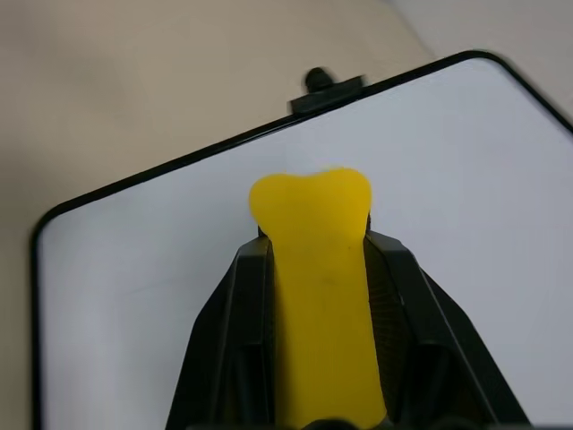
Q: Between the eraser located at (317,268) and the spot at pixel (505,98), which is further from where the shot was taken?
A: the spot at pixel (505,98)
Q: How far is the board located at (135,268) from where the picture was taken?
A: 11.8 centimetres from the camera.
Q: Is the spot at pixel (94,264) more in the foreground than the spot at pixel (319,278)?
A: No
